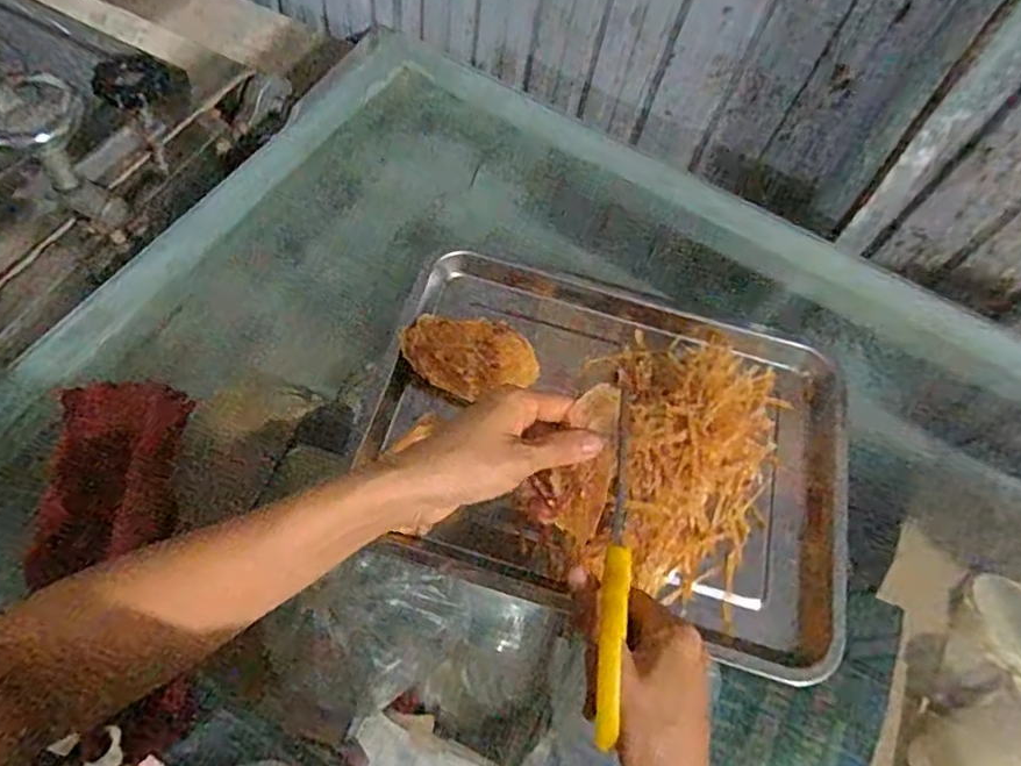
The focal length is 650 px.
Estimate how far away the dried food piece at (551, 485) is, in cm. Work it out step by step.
Edges: (588, 388), (555, 522)
Physical span ≈ 8.8 cm
Span in pixels = √((588 - 555)² + (522 - 388)²) = 138 px
Depth = focal length × physical span / span in pixels = 650 × 8.8 / 138 = 41.4 cm
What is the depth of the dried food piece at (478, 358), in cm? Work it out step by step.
Edges: (400, 354), (539, 363)
Physical span ≈ 11.9 cm
Span in pixels = √((539 - 400)² + (363 - 354)²) = 139 px
Depth = focal length × physical span / span in pixels = 650 × 11.9 / 139 = 55.6 cm
